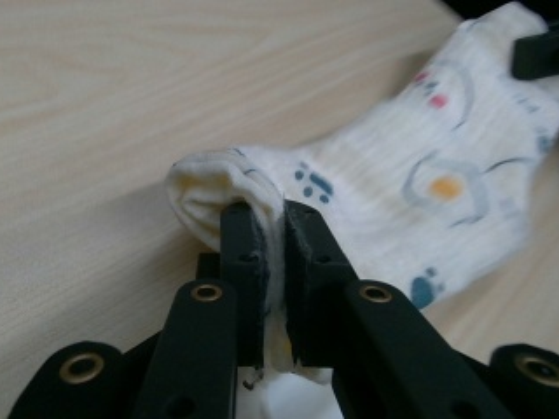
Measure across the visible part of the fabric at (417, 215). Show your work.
Real span ≈ 9.2 cm
Edge pixels: (368, 114), (455, 293)
Span in pixels = sqrt((455 - 368)^2 + (293 - 114)^2) = 199 px
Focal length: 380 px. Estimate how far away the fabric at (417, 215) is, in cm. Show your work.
Distance = focal length * real span / span in pixels = 380 * 9.2 / 199 = 17.6 cm
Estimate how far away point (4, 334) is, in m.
0.10
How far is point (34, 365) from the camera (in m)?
0.10
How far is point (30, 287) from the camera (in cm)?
11.1
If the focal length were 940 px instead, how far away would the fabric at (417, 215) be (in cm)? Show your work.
Distance = focal length * real span / span in pixels = 940 * 9.2 / 199 = 43.5 cm
